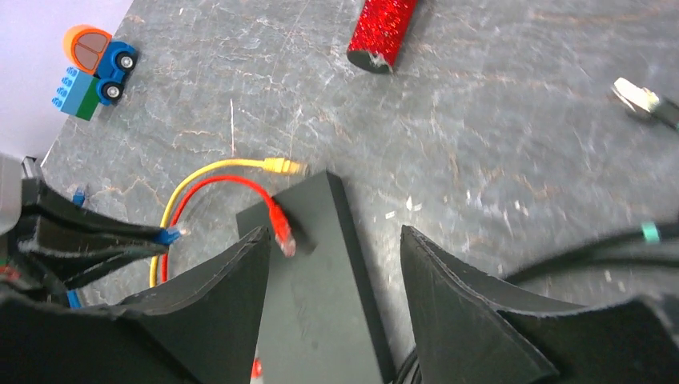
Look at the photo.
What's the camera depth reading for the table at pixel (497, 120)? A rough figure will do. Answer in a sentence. The table at pixel (497, 120) sits about 239 mm away.
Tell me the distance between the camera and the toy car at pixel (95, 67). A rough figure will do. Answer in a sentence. It's 483 mm away.
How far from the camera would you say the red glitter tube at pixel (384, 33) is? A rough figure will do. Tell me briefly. Somewhere near 264 mm.
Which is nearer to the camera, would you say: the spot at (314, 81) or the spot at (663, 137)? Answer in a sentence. The spot at (663, 137) is nearer.
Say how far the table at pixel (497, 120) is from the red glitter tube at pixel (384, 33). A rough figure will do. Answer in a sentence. I'd say 107 mm.
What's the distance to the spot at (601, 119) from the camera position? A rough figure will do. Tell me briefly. 209 mm.
